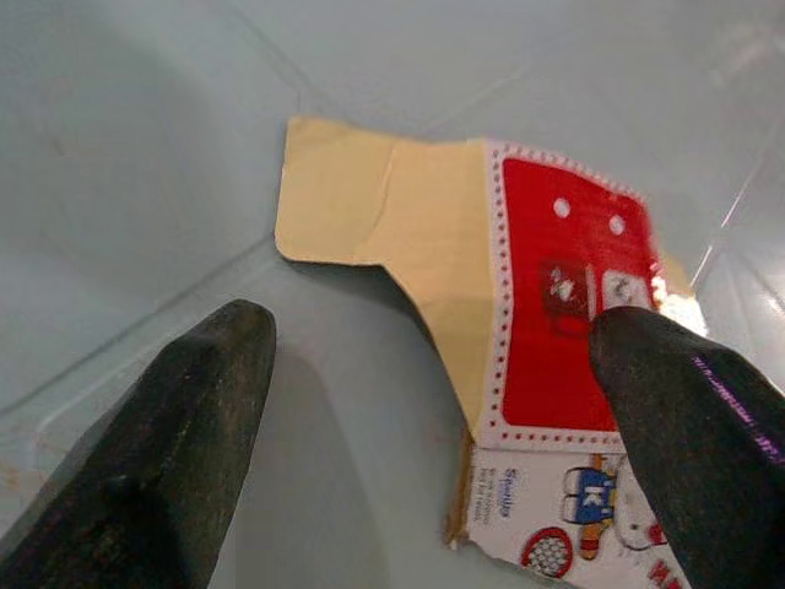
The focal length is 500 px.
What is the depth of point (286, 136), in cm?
12.6
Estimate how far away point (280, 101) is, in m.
0.13
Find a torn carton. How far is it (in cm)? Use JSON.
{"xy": [515, 318], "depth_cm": 11.8}
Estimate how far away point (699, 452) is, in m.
0.07
